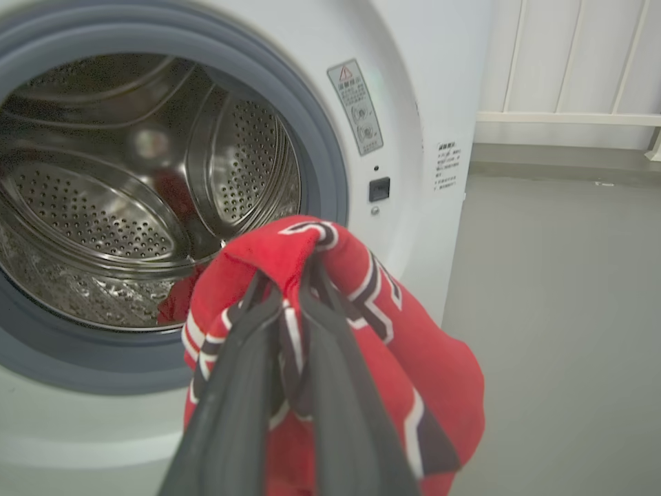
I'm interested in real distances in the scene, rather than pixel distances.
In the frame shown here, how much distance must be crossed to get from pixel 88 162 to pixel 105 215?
0.11 metres

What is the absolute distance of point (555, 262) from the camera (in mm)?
1016

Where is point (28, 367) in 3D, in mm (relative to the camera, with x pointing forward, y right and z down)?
(266, -261, 104)

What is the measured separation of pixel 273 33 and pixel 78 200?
1.748 feet

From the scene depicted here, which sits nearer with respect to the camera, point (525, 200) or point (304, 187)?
point (304, 187)

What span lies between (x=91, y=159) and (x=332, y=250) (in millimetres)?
615

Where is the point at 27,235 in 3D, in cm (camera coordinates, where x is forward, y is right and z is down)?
(51.7, -51.0, -2.0)

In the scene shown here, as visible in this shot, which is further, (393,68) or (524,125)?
(524,125)

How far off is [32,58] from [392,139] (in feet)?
0.91

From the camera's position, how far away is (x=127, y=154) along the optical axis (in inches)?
22.03

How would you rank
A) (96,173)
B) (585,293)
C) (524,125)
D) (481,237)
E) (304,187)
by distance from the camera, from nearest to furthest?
(304,187) < (96,173) < (585,293) < (481,237) < (524,125)

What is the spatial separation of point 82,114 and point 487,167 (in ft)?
5.03

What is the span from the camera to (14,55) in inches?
6.82

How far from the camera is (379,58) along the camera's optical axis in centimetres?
27.4

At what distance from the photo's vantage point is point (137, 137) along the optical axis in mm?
556

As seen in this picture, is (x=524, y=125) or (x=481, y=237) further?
(x=524, y=125)

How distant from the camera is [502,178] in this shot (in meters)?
1.51

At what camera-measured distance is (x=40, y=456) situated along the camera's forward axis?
29.9 centimetres

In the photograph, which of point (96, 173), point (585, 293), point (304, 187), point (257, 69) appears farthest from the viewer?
point (585, 293)

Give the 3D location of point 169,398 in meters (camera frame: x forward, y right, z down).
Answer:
(0.357, -0.176, 0.165)

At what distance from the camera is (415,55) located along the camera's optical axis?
0.27 metres

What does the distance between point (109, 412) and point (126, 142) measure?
435mm

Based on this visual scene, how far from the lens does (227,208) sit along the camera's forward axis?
0.71 m
